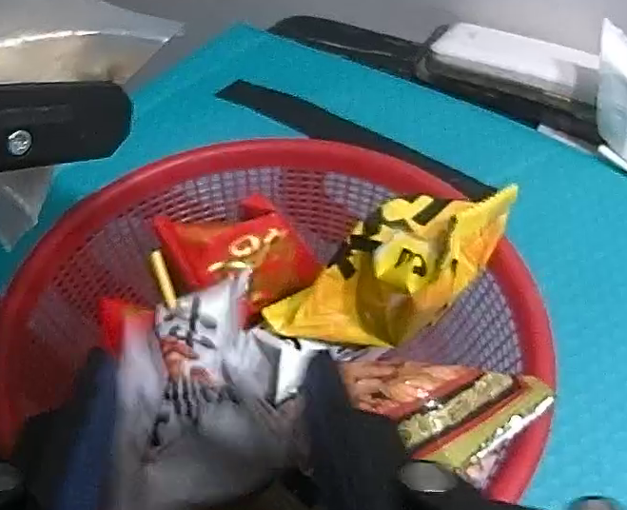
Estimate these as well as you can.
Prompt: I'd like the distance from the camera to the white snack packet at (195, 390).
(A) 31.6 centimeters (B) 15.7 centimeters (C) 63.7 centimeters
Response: B

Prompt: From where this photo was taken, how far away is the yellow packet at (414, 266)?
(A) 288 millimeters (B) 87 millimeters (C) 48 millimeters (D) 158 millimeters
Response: D

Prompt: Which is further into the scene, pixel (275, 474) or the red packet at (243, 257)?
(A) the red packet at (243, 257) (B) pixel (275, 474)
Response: A

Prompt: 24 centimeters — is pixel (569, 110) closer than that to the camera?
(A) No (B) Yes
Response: A

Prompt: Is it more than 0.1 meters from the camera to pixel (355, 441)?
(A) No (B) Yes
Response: A

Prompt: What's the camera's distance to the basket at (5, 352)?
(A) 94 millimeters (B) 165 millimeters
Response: B

